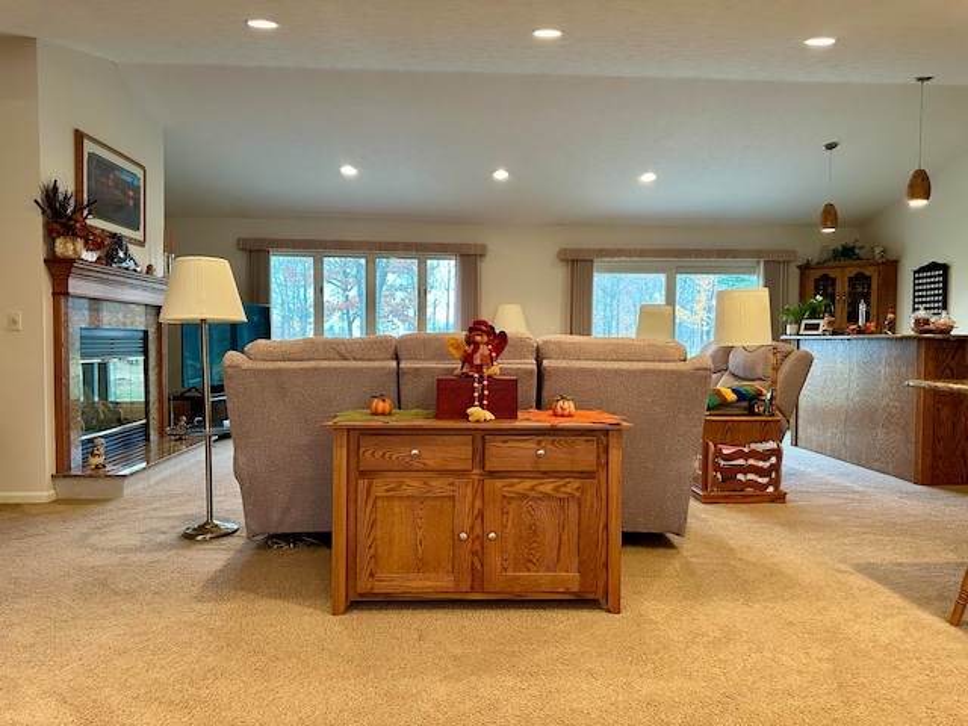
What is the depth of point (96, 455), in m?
4.18
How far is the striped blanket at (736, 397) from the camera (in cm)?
421.3
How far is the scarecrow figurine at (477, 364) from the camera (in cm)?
254.9
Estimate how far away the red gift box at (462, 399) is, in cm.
249.8
